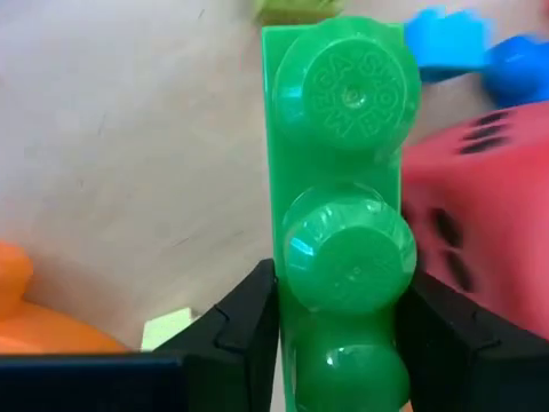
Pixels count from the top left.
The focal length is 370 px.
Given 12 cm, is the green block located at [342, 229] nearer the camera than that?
yes
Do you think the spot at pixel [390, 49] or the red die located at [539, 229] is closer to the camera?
From the camera's viewpoint, the closer of the spot at pixel [390, 49] and the red die located at [539, 229] is the spot at pixel [390, 49].
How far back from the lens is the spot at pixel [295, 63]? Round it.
The z-distance from the camera to the spot at pixel [295, 63] is 7 cm.
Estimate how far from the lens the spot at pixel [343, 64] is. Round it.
The spot at pixel [343, 64] lies at roughly 7 cm from the camera.
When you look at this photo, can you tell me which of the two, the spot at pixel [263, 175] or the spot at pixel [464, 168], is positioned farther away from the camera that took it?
From the camera's viewpoint, the farther of the spot at pixel [263, 175] and the spot at pixel [464, 168] is the spot at pixel [263, 175].
